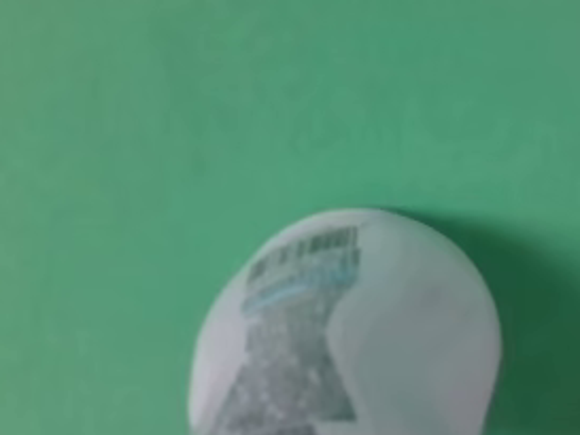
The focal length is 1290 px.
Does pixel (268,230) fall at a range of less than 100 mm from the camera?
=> Nope
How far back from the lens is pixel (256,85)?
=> That's 225 mm.
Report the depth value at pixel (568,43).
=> The depth is 220 mm.
